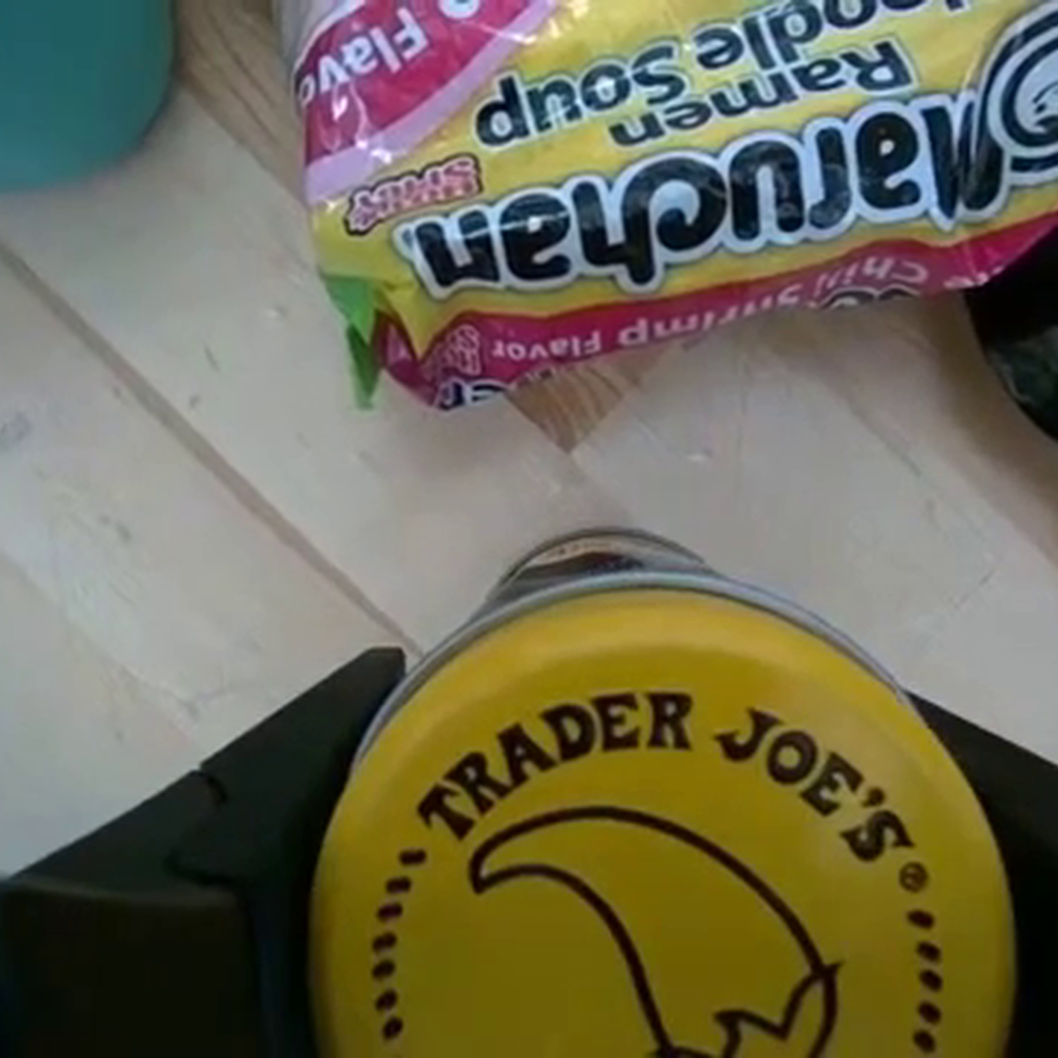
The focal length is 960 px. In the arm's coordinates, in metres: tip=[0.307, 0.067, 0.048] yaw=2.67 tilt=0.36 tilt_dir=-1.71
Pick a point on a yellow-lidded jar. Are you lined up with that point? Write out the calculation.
Yellow-lidded jar: at (659, 818)
Spot straight below the gripper: (614, 695)
Gap right in the picture ~ 0.005 m
Gap up in the picture ~ 0.001 m
Picture right, in the arm's axes = (cos(yaw), sin(yaw)) = (cos(2.67), sin(2.67)) = (-0.891, 0.454)
Picture up, in the arm's axes = (-sin(yaw), cos(yaw)) = (-0.454, -0.891)
Move = gap right * picture right + gap up * picture up = 0.005 * (-0.891, 0.454) + 0.001 * (-0.454, -0.891) = (-0.005, 0.001) m
Target = tip + move = (0.307, 0.067) + (-0.005, 0.001) = (0.302, 0.068) m
Distance to move = sqrt((-0.005)**2 + 0.001**2) = 0.005 m
Lined up (within 0.02 m)? 0.005 < 0.02, so yes
